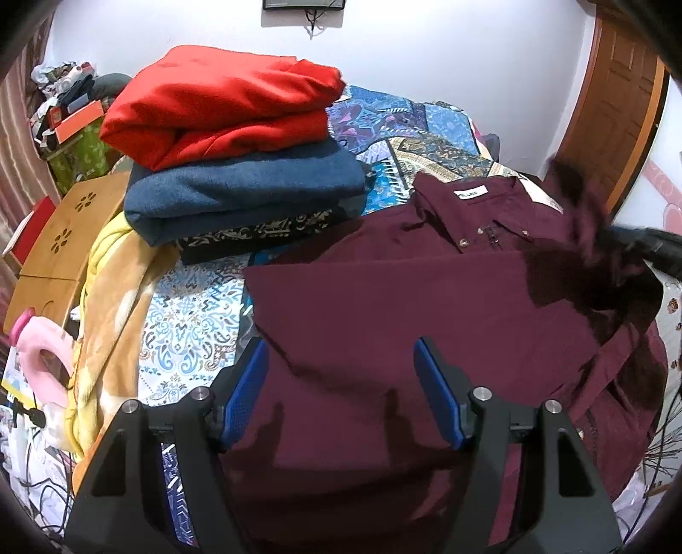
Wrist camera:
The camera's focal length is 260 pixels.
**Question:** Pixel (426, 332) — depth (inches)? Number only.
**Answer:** 7

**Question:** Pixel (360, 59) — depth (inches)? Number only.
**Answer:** 41

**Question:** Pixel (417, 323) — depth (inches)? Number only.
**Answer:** 7

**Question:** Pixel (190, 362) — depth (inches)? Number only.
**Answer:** 9

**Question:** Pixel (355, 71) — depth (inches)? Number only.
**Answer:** 44

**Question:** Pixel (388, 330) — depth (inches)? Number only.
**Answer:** 7

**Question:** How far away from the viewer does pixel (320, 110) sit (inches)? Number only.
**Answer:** 9

